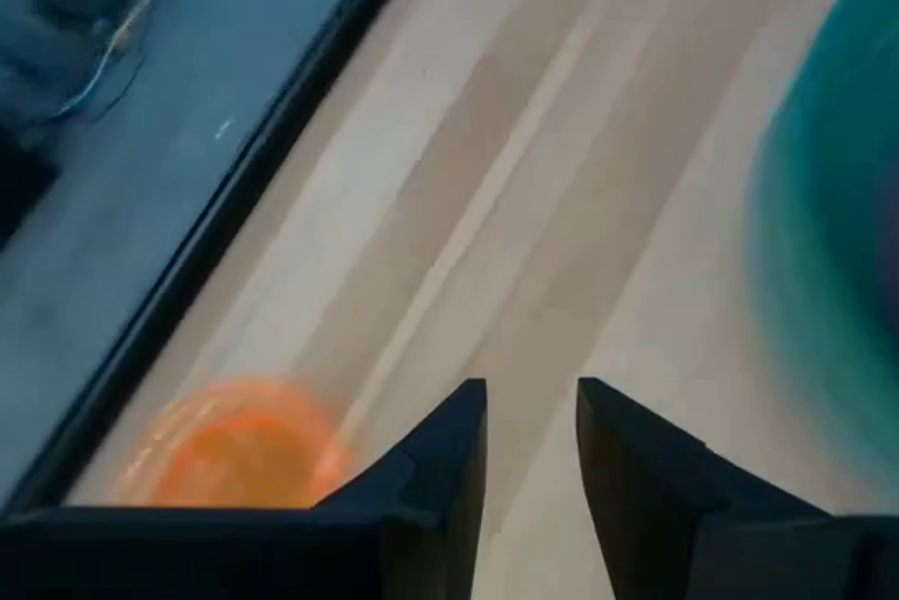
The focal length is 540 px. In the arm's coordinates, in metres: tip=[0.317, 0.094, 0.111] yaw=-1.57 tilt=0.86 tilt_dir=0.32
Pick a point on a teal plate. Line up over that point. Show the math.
Teal plate: pixel (891, 49)
Spot straight below the gripper: (611, 480)
Gap right in the image ≈ 0.123 m
Gap up in the image ≈ 0.138 m
Image right, in the arm's axes = (cos(yaw), sin(yaw)) = (cos(-1.57), sin(-1.57)) = (0.001, -1.000)
Image up, in the arm's axes = (-sin(yaw), cos(yaw)) = (1.000, 0.001)
Move = gap right * image right + gap up * image up = 0.123 * (0.001, -1.000) + 0.138 * (1.000, 0.001) = (0.138, -0.123) m
Goal = tip + move = (0.317, 0.094) + (0.138, -0.123) = (0.455, -0.029) m
Length of the move = sqrt(0.138^2 + (-0.123)^2) = 0.185 m
Lined up already (within 0.02 m)? 0.185 >= 0.02, so no
